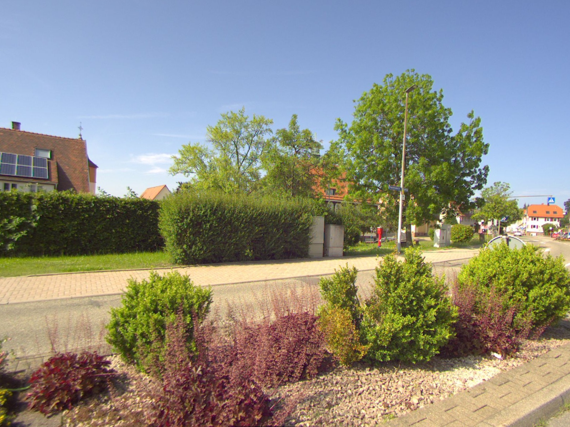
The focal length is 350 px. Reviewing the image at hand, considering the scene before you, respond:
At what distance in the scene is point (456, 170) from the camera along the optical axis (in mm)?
23173

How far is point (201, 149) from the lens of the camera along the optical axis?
4383cm

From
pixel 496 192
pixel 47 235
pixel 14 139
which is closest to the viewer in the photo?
pixel 47 235

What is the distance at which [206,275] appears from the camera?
887cm

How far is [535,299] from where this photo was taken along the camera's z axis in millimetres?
4209

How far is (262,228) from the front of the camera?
38.2ft

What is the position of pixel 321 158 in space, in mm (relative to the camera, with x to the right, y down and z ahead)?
(1346, -2010, 13326)

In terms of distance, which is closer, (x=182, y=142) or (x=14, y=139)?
(x=14, y=139)

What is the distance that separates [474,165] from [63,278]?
2357cm

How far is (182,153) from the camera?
40.7 metres

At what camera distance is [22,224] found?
449 inches

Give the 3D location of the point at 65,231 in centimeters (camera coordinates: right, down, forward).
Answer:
(-788, 63, 1225)

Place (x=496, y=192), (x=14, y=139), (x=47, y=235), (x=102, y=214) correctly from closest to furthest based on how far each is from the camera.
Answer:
(x=47, y=235) → (x=102, y=214) → (x=14, y=139) → (x=496, y=192)

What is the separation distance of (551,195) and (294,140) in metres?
52.4

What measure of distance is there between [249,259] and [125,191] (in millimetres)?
6819

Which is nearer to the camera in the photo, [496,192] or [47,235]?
[47,235]

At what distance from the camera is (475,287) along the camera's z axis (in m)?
4.55

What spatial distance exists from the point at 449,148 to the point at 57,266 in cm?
2532

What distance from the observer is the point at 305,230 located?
12.8 meters

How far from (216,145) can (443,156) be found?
3081cm

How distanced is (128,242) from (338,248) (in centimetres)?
831

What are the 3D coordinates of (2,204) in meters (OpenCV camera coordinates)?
(-9.33, -0.28, 11.16)
